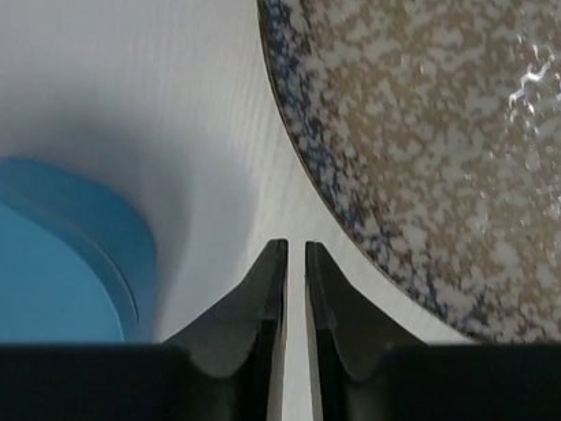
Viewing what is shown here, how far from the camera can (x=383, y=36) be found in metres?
0.166

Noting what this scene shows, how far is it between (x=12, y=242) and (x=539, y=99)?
0.178 meters

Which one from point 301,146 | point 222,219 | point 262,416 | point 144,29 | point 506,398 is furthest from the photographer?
point 222,219

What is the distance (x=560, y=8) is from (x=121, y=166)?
0.171m

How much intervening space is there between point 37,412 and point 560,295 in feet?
0.602

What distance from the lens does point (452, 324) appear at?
0.598 ft

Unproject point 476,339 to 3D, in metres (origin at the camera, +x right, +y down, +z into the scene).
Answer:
(0.067, 0.044, 0.181)

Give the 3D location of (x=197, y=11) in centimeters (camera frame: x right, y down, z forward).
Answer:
(-3.0, -7.1, 18.9)

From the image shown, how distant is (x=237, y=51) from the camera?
19.0cm

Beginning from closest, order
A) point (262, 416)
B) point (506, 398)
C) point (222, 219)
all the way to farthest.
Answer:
point (506, 398), point (262, 416), point (222, 219)

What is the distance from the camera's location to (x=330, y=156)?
176 millimetres

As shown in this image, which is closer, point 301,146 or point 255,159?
point 301,146

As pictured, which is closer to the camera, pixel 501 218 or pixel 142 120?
pixel 501 218

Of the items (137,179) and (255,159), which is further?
(137,179)

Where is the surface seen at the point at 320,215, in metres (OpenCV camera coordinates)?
(0.016, 0.002, 0.205)

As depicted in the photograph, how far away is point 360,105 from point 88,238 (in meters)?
0.103

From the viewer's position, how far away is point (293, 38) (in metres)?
0.165

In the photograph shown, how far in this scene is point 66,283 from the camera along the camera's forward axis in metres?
0.185

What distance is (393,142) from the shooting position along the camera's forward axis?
0.177 m

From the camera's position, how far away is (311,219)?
0.681 feet

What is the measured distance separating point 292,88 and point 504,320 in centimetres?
10.6

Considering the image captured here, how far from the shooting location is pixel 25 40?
0.708ft

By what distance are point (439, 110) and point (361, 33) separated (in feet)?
0.115
